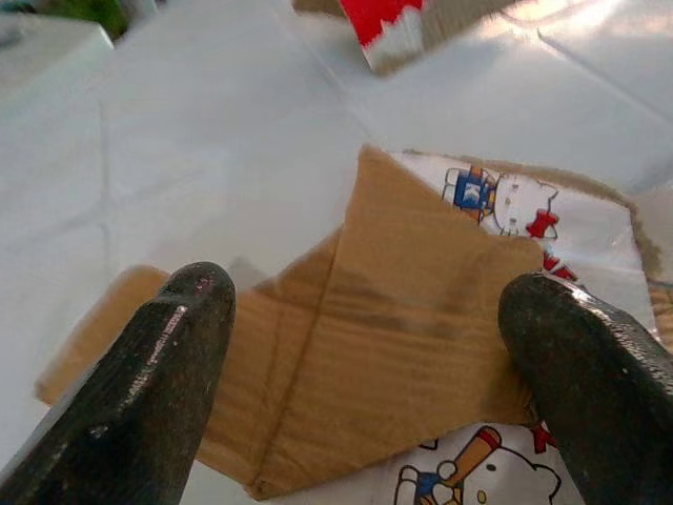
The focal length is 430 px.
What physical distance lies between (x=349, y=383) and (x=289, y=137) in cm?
12.5

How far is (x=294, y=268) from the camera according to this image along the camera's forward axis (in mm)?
122

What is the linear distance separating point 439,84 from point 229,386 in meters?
0.17

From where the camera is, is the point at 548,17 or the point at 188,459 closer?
the point at 188,459

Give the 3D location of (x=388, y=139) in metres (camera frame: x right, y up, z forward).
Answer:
(0.020, 0.047, 0.180)

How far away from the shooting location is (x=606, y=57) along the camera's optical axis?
0.634ft

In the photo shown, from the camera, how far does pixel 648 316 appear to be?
107mm

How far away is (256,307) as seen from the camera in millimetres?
112

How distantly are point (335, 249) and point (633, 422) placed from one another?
0.263 feet

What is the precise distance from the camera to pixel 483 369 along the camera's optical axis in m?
0.10

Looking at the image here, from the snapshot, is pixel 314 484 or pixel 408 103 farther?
pixel 408 103

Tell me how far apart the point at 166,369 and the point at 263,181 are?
116 mm

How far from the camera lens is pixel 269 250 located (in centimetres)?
14.6

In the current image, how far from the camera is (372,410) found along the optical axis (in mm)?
95

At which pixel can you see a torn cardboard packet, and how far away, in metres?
(369, 316), 0.109 metres

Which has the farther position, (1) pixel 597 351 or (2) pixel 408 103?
(2) pixel 408 103

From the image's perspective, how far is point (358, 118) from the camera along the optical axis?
0.638 ft

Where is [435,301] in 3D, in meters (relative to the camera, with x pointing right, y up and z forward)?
(0.024, -0.012, 0.107)
